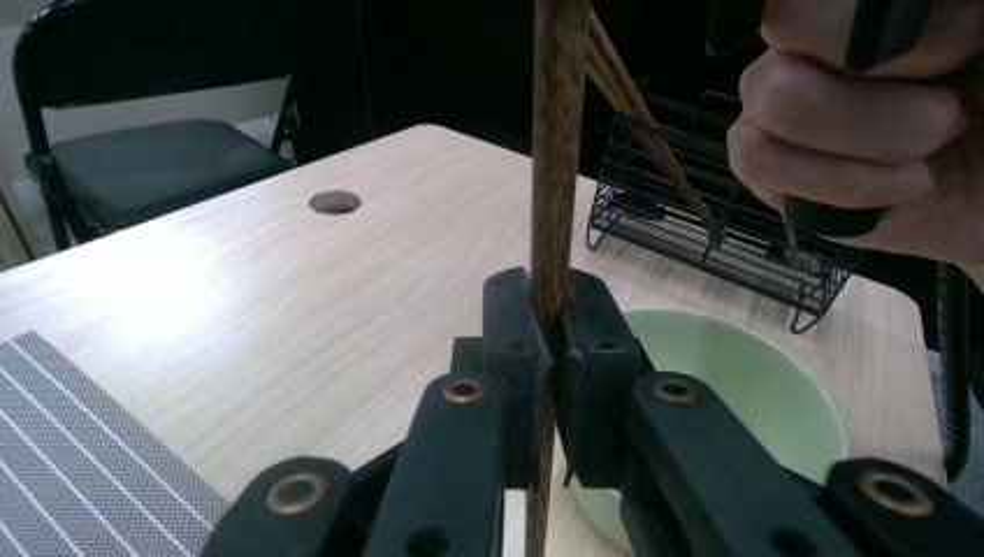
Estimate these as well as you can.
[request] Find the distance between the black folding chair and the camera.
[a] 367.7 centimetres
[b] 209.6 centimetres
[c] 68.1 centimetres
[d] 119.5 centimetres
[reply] [c] 68.1 centimetres
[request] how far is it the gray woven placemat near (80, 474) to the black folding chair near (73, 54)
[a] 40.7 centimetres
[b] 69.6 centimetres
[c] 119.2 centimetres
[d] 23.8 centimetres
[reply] [b] 69.6 centimetres
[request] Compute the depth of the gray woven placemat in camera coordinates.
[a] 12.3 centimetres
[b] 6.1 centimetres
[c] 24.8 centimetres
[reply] [c] 24.8 centimetres
